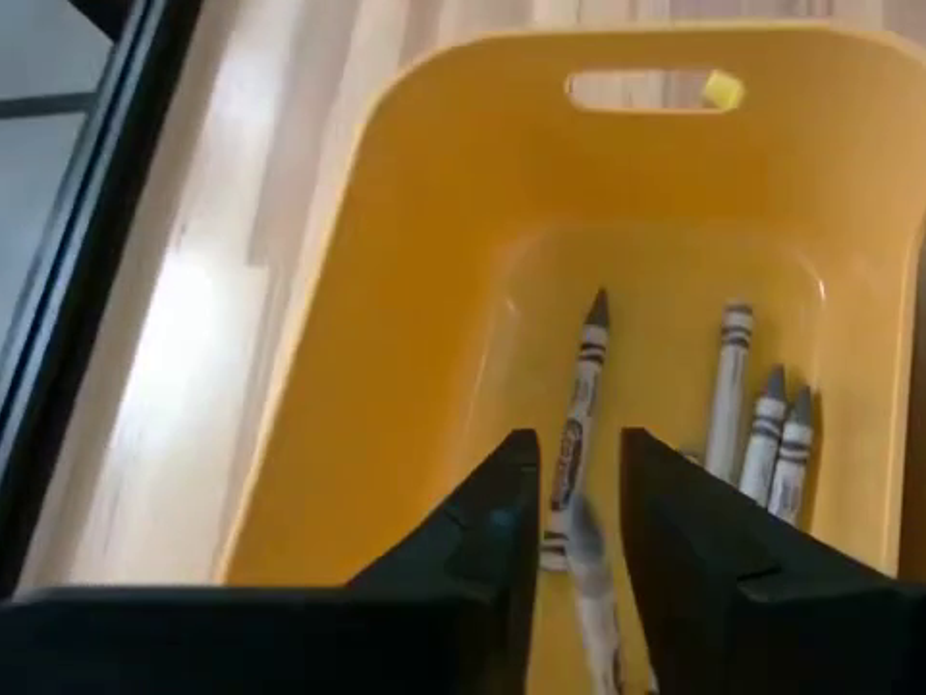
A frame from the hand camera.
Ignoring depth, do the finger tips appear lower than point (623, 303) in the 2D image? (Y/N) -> Y
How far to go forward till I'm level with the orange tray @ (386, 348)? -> 0.075 meters
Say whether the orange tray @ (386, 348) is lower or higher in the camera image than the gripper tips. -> Higher
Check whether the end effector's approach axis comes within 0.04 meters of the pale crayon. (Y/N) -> Y
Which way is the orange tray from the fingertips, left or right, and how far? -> Left: 0.050 meters
